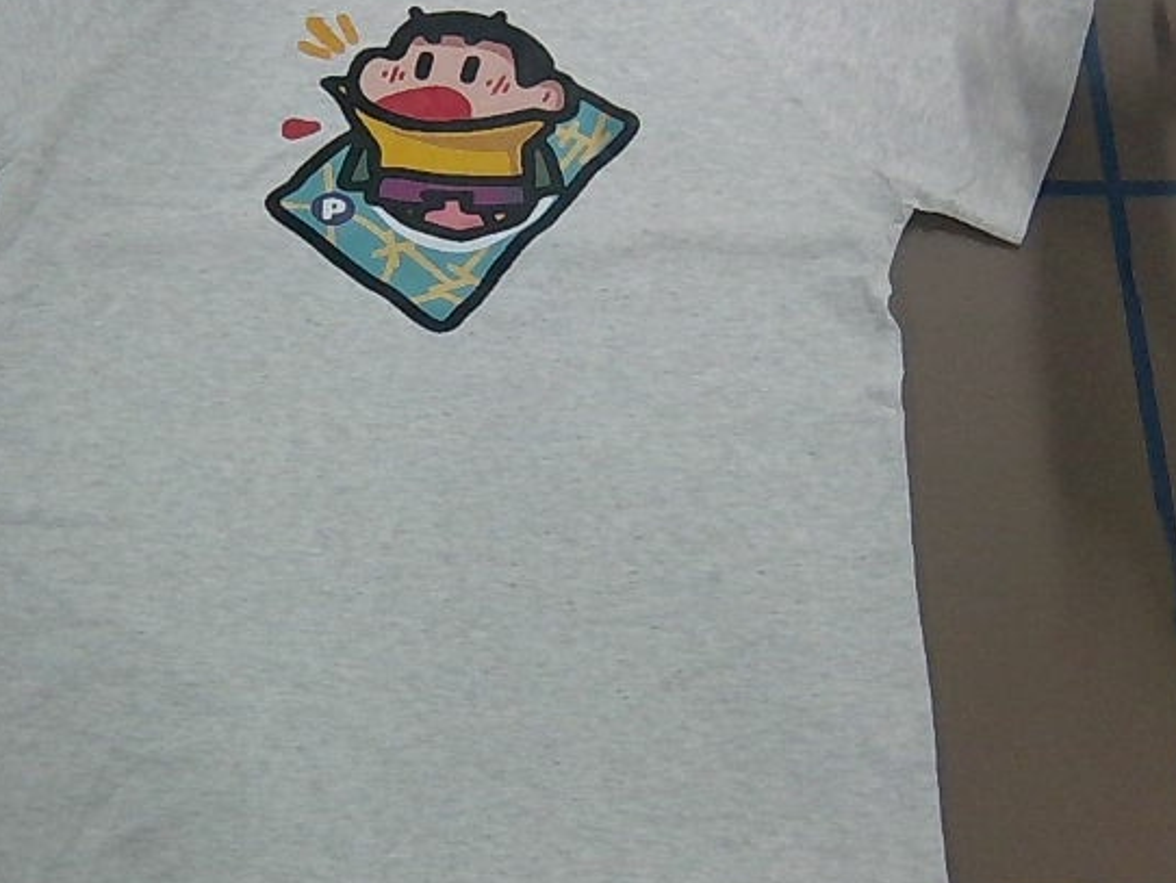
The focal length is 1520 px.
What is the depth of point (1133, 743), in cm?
79.0
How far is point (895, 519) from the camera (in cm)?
82.4
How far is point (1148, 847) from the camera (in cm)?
76.9
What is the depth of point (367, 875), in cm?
75.9
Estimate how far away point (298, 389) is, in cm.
85.2
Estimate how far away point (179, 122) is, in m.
0.91
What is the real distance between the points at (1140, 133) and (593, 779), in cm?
51.2
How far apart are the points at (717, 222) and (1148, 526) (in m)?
0.29
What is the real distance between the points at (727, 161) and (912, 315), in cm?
14.1
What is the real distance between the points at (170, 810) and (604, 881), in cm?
22.1
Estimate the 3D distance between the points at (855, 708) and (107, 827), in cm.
38.8
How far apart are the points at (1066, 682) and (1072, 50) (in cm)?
38.9
